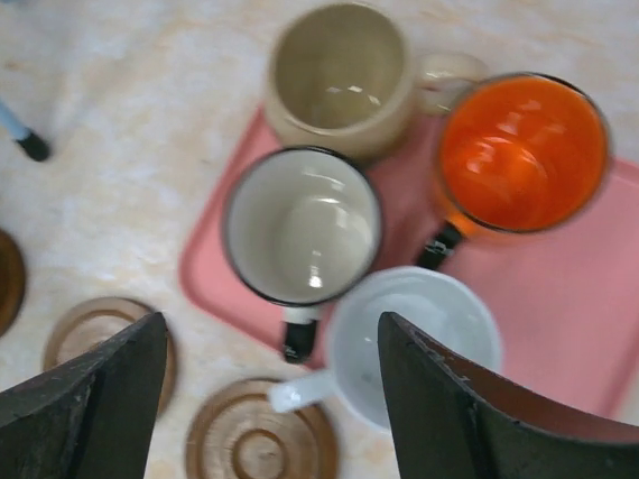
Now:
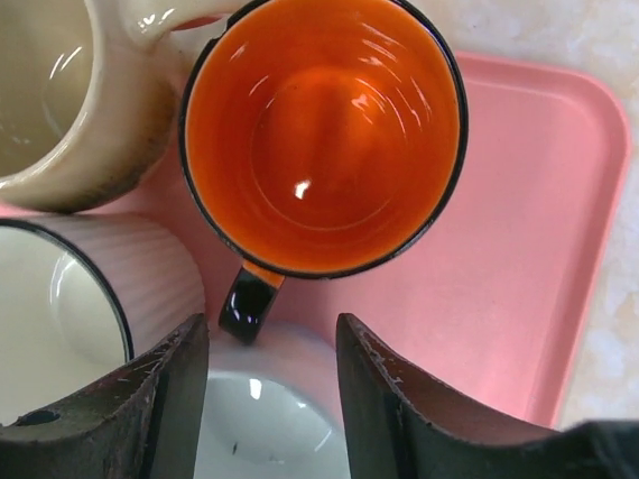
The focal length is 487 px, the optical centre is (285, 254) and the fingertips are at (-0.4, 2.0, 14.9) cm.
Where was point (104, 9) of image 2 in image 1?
[417, 62]
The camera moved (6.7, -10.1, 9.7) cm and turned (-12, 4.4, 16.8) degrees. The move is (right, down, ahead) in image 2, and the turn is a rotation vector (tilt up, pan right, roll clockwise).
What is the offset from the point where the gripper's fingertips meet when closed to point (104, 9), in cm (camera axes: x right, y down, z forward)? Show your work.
Match in image 1: (417, 62)
Lens distortion: small
Corrected for the turn = (417, 62) rotated by (12, -4.4, -16.8) degrees = (308, -93)
Shift in x = 308 - 104 = 204 px
Pixels from centre = 308 - 285 = 23 px
Depth = (focal length · move right - pixels from centre · move ahead) / shift = (487 · 6.7 - 23 · 9.7) / 204 = (3262.9 - 223.1) / 204 = 3039.8 / 204 = 14.9 cm
Right of the camera = (x - centre x) · depth / focal length = (104 - 285) · 14.9 / 487 = -5.5 cm
Down from the camera = (y - centre y) · depth / focal length = (9 - 254) · 14.9 / 487 = -7.5 cm
From the fingertips = (right, down, depth) - fingertips = (-5.5, -7.5, 14.9) - (-0.4, 2.0, 14.9) = (-5.1, -9.5, 0.0) cm
Between the fingers? no
